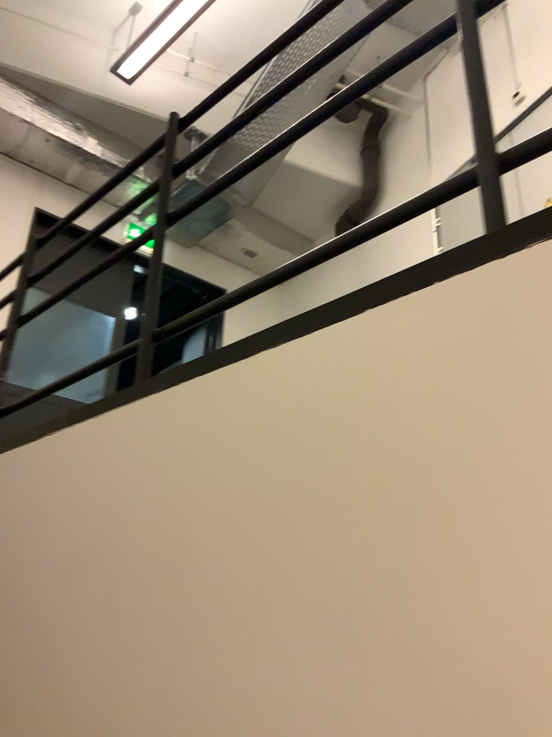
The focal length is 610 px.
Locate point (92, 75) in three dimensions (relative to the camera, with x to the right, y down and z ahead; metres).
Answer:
(-1.37, -2.15, 4.62)

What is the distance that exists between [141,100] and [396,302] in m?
4.30

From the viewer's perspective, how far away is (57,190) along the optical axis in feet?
16.2

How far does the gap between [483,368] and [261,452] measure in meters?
0.43

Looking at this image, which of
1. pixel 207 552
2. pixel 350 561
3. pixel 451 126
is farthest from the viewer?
pixel 451 126

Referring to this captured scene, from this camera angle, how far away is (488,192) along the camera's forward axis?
969 millimetres

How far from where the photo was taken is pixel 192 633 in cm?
105

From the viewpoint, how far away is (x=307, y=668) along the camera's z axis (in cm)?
87

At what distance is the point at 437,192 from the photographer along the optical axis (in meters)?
1.00

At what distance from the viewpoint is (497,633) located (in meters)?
0.70

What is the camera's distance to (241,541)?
1.04 meters

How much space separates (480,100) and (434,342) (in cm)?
47

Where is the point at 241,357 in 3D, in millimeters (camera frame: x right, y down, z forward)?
(-67, -8, 1227)

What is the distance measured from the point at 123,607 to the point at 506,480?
0.81 metres

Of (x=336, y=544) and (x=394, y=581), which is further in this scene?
(x=336, y=544)

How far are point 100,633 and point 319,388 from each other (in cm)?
68

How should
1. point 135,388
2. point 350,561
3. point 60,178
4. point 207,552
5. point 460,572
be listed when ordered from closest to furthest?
point 460,572
point 350,561
point 207,552
point 135,388
point 60,178

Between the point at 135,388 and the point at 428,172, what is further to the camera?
the point at 428,172

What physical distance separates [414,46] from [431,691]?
1292mm

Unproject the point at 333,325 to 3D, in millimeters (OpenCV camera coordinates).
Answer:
(103, -62, 1080)

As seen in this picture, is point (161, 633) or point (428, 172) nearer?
point (161, 633)

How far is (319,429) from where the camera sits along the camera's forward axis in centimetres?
101

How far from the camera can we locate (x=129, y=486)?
4.41ft
